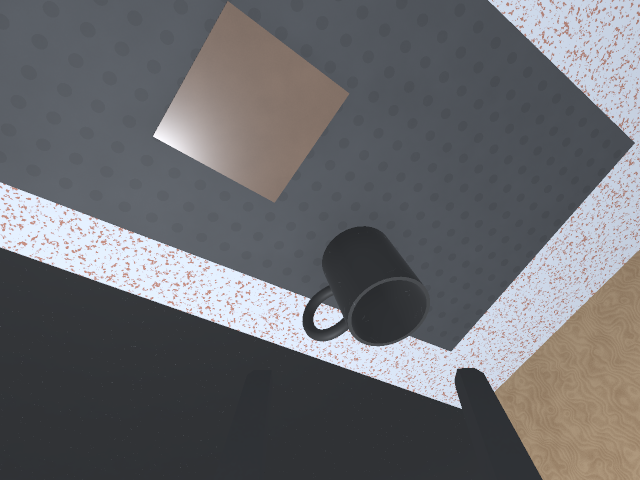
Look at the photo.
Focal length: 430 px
The spot at pixel <236, 297> has a depth from the camera of 40 cm.
The distance separating the tile seen at <249, 106> and the spot at pixel <85, 242> is roughly 17 cm.
The real-world distance between the mug seen at <356, 274> and the spot at pixel <106, 165> is approximately 20 cm.
The camera sees the spot at pixel <187, 235> at a depth of 36 cm.
The estimated distance from the spot at pixel <242, 148> to the spot at pixel <238, 292> is 14 cm.
The camera is separated from the mug seen at <356, 274> by 34 cm.
Subtracting the depth of the spot at pixel <106, 165> from that of the spot at pixel <238, 292> gives 8 cm.
